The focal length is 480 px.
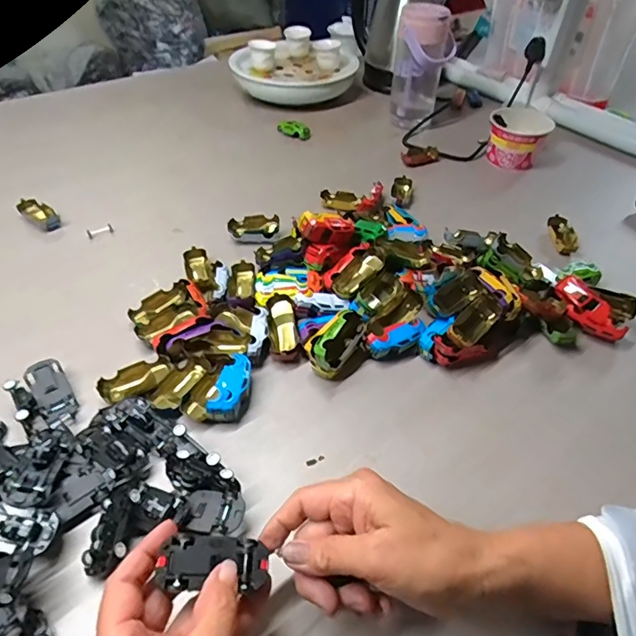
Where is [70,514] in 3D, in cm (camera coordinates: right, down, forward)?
(-18.4, 14.6, 36.0)

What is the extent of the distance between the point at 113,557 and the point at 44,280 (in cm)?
36.5

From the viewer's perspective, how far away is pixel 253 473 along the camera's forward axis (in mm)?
393

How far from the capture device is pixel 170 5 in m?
2.031

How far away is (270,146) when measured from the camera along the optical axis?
0.833m

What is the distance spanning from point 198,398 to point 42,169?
0.529 metres

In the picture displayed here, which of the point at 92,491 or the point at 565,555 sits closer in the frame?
the point at 565,555

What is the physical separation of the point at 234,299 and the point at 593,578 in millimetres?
383

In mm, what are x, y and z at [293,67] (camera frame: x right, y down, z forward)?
(-50, -506, 975)

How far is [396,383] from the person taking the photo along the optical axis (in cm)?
46.6

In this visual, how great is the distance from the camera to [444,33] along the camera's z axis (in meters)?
0.767

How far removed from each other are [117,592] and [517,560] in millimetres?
222

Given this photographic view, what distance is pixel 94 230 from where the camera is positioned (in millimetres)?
629

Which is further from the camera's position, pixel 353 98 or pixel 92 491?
pixel 353 98

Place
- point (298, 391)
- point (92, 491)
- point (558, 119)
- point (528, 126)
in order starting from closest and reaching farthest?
point (92, 491), point (298, 391), point (528, 126), point (558, 119)

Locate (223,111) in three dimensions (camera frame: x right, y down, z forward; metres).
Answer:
(-0.180, -0.392, 0.919)

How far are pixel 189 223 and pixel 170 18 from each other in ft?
6.077

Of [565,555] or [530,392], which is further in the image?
[530,392]

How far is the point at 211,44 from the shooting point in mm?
1982

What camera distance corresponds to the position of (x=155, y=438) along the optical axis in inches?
16.02

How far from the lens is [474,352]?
46.7cm

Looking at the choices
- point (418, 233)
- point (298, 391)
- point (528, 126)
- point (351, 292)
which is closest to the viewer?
point (298, 391)

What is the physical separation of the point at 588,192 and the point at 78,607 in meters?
0.797
